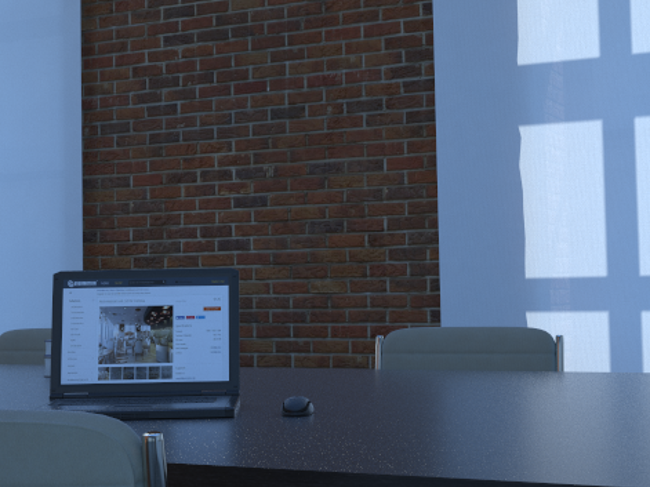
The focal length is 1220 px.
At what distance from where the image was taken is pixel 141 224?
230 inches

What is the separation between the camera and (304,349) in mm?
5463

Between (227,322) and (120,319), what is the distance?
22cm

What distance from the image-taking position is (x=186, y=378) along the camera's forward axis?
2.52 meters

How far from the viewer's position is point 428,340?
11.8ft

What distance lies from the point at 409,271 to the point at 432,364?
1.69m

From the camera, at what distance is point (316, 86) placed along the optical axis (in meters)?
5.47

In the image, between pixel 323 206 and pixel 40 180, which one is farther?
pixel 40 180

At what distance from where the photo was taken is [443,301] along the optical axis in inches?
201

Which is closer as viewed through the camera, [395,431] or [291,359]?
[395,431]

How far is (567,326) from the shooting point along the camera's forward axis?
4.89m

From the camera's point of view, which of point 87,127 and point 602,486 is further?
point 87,127

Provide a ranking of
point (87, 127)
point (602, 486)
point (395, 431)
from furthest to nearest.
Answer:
point (87, 127), point (395, 431), point (602, 486)

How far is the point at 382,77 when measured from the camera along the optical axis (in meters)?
5.34

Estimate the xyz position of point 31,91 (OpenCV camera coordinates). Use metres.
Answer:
(-1.46, -0.76, 6.05)

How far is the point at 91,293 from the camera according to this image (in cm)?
256

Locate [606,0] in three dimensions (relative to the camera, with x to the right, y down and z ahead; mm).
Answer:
(1116, -964, 4851)

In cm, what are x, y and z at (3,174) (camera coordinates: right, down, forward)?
(-162, -35, 611)

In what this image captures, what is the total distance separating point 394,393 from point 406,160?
8.78 ft

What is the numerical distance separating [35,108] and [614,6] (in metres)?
2.87

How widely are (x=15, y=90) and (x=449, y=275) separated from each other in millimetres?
2463

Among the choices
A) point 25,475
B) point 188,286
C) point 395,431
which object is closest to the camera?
point 25,475

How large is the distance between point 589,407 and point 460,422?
0.34 m
